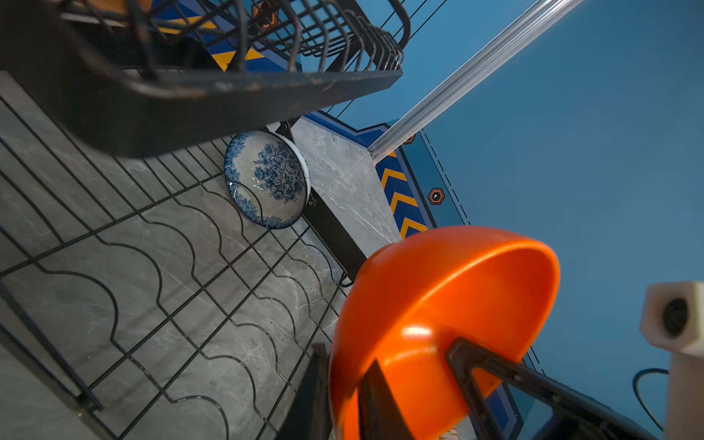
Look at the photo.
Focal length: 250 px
If the plain orange bowl seen at 502,283 is moved to line up with the still gripper, must that move be to the right? Answer: No
In the picture, would the plain orange bowl seen at 502,283 be moved right or left to get to the white-blue floral bowl seen at 267,175? Answer: Left
In the displayed image, does the plain orange bowl seen at 502,283 lie down or up relative to the dish rack seen at 118,80? Answer: Down
As seen in the frame, should the plain orange bowl seen at 502,283 be carried up or down to reach the white-blue floral bowl seen at 267,175? Answer: Up
